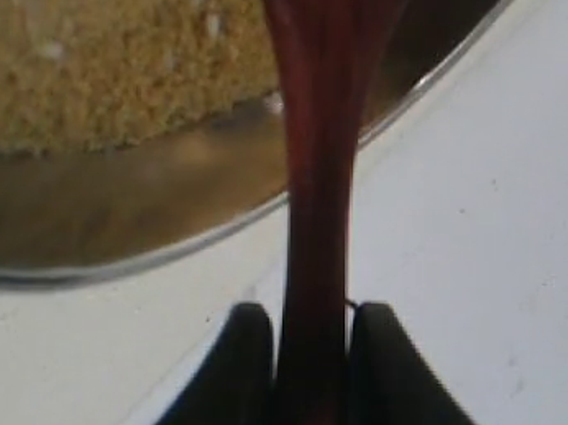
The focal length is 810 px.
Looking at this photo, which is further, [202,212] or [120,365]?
[120,365]

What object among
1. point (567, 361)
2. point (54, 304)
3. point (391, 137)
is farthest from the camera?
point (391, 137)

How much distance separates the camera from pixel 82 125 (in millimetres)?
128

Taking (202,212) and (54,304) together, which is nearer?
(202,212)

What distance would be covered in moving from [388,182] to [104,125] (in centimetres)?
26.9

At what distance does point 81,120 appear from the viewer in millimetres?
127

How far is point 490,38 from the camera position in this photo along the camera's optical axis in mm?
370

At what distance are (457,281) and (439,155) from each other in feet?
0.197

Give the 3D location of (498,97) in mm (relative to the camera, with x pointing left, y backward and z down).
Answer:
(-102, -377, -54)

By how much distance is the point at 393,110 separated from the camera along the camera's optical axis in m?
0.156

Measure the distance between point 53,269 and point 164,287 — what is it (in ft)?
0.697

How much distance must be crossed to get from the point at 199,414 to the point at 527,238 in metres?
0.299

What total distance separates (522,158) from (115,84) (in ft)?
0.910

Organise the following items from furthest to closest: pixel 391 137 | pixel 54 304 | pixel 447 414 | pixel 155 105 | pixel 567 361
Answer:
pixel 391 137, pixel 567 361, pixel 54 304, pixel 155 105, pixel 447 414

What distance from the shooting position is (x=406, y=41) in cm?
15.6

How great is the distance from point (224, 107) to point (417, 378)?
0.231ft

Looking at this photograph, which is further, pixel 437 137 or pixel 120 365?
pixel 437 137

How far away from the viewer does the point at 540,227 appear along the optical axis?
1.185 ft

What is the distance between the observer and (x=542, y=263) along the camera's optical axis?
0.359 meters

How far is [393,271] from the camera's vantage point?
38.0 cm

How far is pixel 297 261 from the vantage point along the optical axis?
0.337 ft

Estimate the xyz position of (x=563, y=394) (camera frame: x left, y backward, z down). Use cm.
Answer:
(-11.9, -34.8, 7.7)

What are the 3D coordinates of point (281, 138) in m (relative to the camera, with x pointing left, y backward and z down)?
(0.000, -0.153, -0.014)
